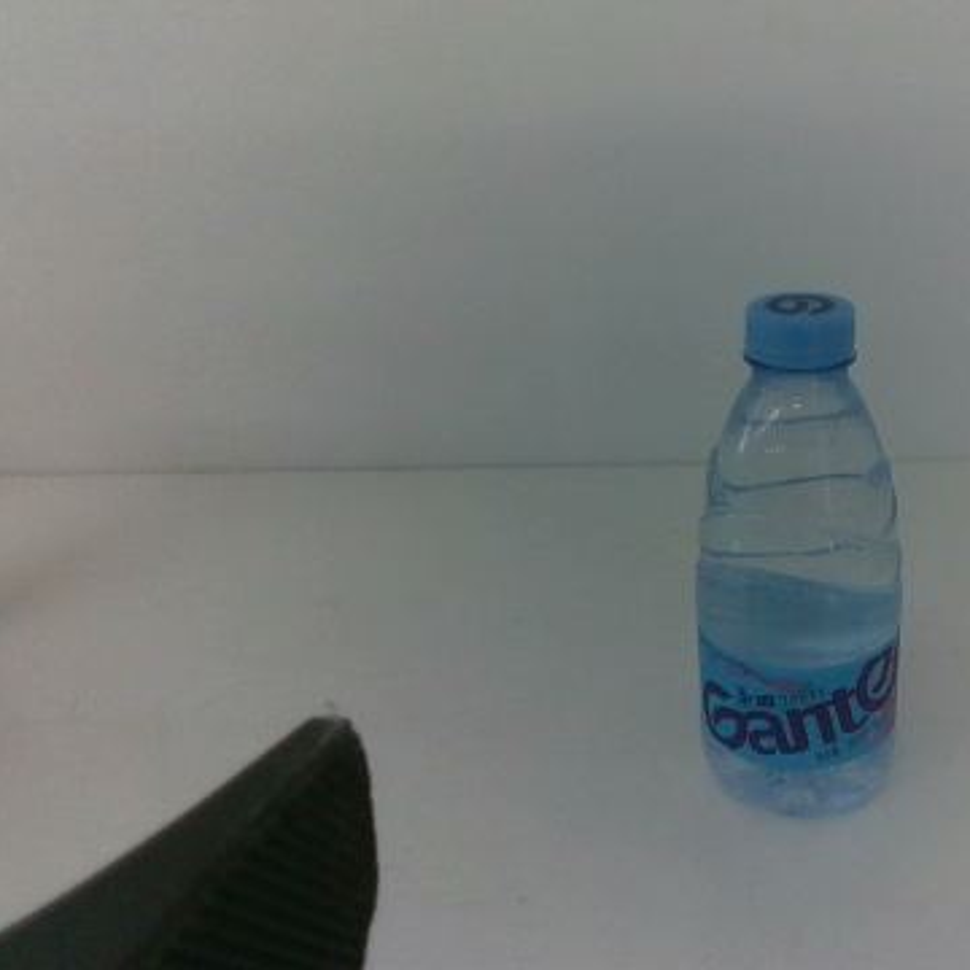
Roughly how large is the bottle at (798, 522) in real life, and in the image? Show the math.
Real span ~ 16.3 cm
Endpoints: (798, 295), (798, 815)
Span in pixels = 815 - 295 = 520 px
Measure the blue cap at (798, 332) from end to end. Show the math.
Real span ~ 3.0 cm
Endpoints: (747, 332), (855, 332)
Span in pixels = 855 - 747 = 108 px
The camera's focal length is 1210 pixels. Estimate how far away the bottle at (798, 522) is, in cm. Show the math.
Distance from the camera = focal length * real span / span in pixels = 1210 * 16.3 / 520 = 37.9 cm
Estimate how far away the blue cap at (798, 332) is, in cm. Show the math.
Distance from the camera = focal length * real span / span in pixels = 1210 * 3.0 / 108 = 33.6 cm
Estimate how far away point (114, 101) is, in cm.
58.6
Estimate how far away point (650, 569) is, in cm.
55.5
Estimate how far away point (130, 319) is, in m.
0.633
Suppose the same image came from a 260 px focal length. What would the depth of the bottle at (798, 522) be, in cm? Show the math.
Distance from the camera = focal length * real span / span in pixels = 260 * 16.3 / 520 = 8.2 cm
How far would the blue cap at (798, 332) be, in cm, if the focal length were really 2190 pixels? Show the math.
Distance from the camera = focal length * real span / span in pixels = 2190 * 3.0 / 108 = 60.8 cm
